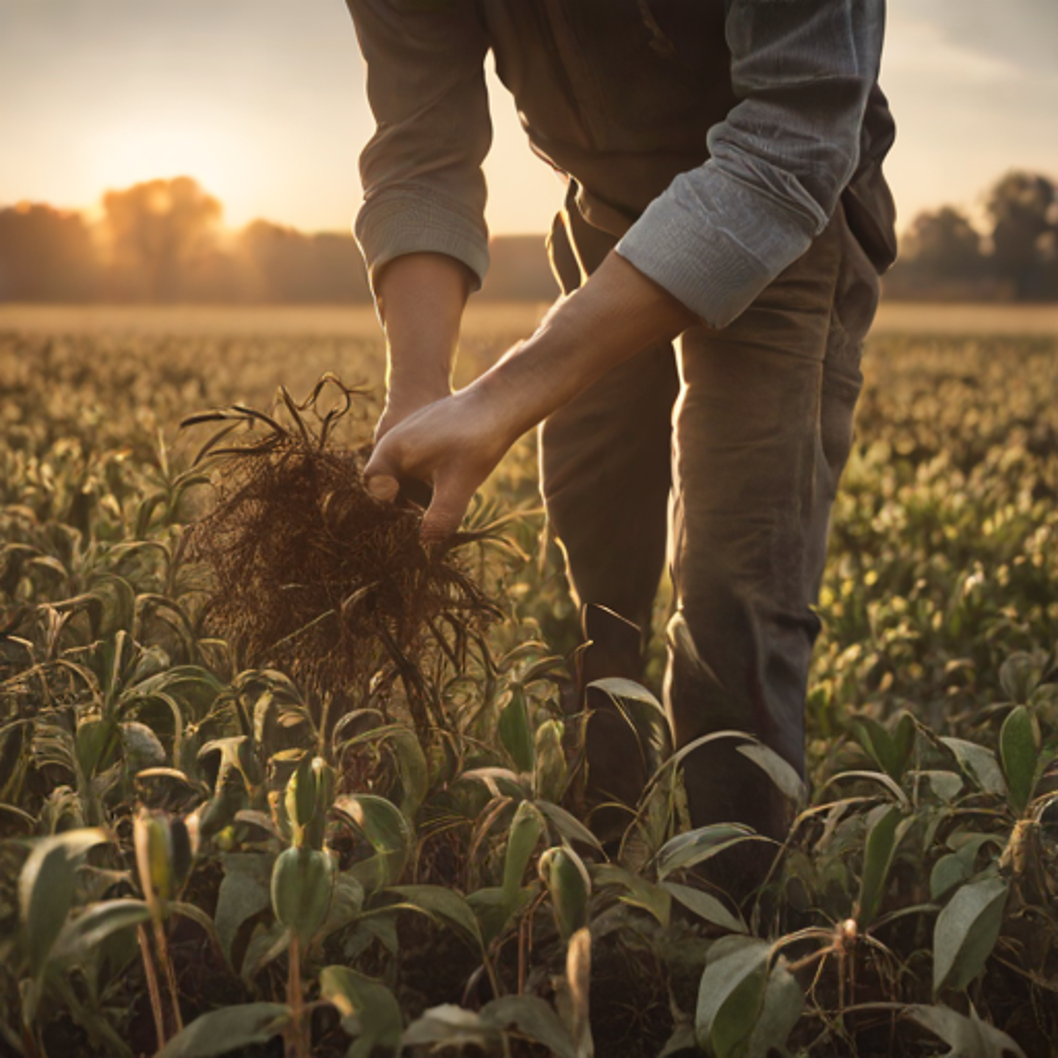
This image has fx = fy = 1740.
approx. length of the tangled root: 1.3 ft.
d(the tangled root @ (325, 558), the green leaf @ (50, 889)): 2.0 ft.
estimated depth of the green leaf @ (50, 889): 4.3 ft.
